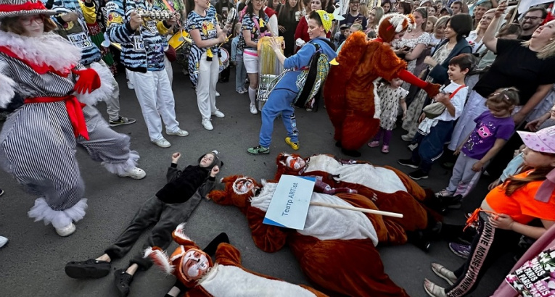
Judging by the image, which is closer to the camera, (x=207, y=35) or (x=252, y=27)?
(x=207, y=35)

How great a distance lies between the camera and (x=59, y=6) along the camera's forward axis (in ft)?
9.63

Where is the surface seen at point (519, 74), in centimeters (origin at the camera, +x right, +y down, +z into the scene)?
(250, -77, 278)

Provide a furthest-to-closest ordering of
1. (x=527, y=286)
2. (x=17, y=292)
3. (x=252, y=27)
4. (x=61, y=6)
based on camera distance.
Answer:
(x=252, y=27) → (x=61, y=6) → (x=17, y=292) → (x=527, y=286)

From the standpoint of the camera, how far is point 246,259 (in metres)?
2.30

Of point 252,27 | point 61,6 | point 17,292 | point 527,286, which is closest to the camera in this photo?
point 527,286

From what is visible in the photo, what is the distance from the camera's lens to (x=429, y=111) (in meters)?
3.12

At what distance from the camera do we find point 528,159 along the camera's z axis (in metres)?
1.56

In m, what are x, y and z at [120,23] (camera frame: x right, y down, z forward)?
(-1.66, -1.32, 2.71)

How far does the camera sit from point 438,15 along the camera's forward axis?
663 centimetres

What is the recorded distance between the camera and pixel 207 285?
1.67 m

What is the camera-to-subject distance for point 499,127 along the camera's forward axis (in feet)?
8.03

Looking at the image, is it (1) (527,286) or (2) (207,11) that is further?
(2) (207,11)

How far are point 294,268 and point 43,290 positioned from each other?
191cm

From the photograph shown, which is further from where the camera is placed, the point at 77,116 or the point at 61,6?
the point at 61,6

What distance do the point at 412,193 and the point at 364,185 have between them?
490mm

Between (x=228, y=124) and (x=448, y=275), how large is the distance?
3469 millimetres

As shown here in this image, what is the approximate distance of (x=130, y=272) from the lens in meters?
2.02

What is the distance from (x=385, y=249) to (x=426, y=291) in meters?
0.43

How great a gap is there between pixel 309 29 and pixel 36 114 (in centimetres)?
282

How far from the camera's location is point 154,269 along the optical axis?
2.16m

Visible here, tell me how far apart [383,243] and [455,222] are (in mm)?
999

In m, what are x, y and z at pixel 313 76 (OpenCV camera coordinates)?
(0.44, -0.88, 3.21)
